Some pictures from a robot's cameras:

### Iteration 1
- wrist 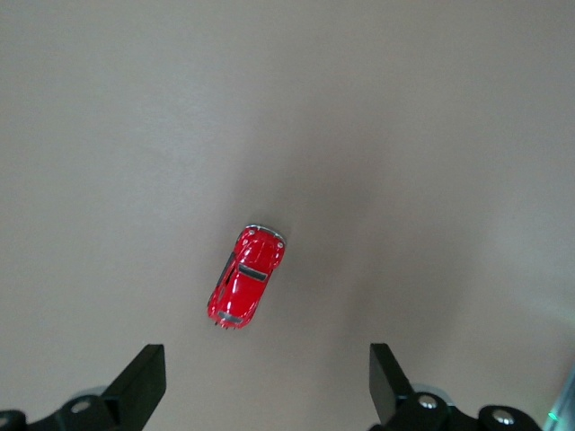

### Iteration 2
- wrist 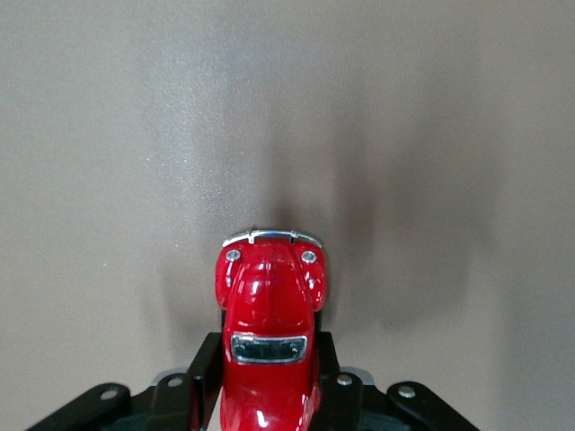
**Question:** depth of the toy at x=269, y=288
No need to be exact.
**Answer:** Its depth is about 5 inches.

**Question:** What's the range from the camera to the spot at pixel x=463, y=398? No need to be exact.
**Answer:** About 7 inches from the camera.

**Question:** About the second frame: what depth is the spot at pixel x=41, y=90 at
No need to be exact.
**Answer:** The spot at pixel x=41, y=90 sits about 5 inches away.

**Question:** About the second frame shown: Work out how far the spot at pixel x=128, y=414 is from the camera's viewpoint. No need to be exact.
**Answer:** The camera is 4 inches from the spot at pixel x=128, y=414.

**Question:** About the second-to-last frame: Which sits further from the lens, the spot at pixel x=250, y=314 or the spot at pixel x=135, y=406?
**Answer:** The spot at pixel x=250, y=314, I'd say.

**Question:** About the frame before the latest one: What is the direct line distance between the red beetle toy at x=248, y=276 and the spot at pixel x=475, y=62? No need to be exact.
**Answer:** The distance is about 13 inches.

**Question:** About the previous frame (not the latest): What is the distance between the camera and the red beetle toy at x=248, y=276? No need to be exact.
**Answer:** Around 13 inches.

